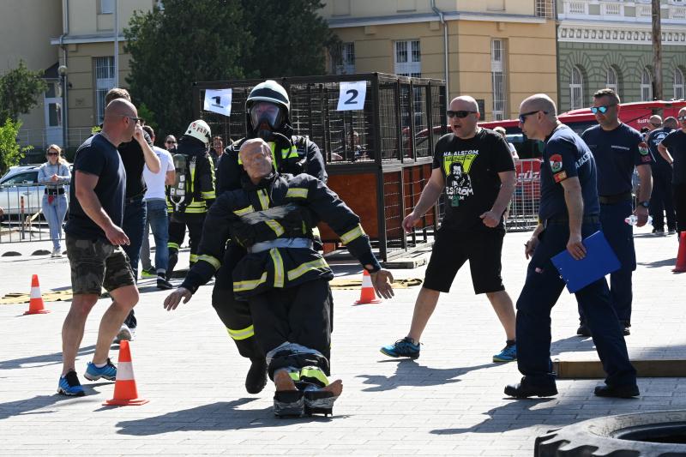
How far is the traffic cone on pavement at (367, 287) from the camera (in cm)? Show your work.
Opposite edges: (366, 270), (357, 304)
Real span ≈ 34.8 cm
Span in the image = √((366 - 357)² + (304 - 270)²) = 35 px
Focal length ≈ 1340 px
Depth = focal length × real span / span in the image = 1340 × 34.8 / 35 = 1332.3 cm
